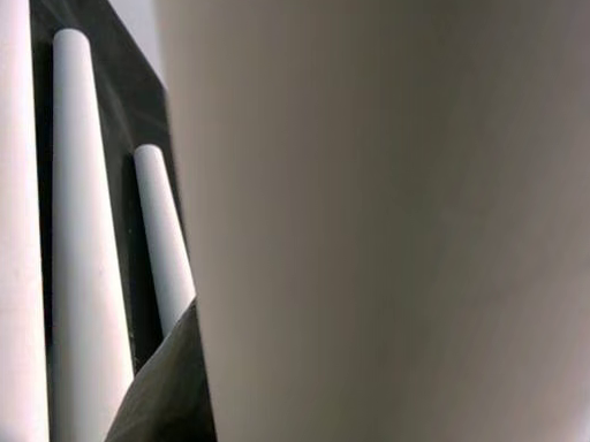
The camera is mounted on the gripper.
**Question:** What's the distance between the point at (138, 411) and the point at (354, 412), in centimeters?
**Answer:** Around 3.0 centimeters, point to point.

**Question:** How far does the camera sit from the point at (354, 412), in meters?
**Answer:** It's 0.064 meters away.

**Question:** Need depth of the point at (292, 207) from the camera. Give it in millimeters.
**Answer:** The point at (292, 207) sits about 57 millimeters away.

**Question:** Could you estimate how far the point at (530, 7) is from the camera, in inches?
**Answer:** Around 1.7 inches.

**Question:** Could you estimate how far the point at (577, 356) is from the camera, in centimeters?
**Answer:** The depth is 6.0 centimeters.

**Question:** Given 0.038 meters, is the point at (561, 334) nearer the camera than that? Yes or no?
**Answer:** no

